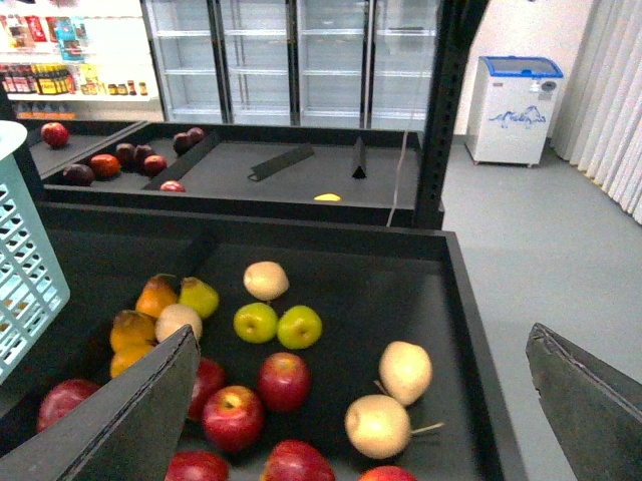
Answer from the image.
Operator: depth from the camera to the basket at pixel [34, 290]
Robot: 40.7 centimeters
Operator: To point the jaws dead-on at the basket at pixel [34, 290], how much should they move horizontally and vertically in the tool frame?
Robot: 30.4 centimeters left and 17.4 centimeters down
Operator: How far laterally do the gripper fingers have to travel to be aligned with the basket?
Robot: 30.4 centimeters left
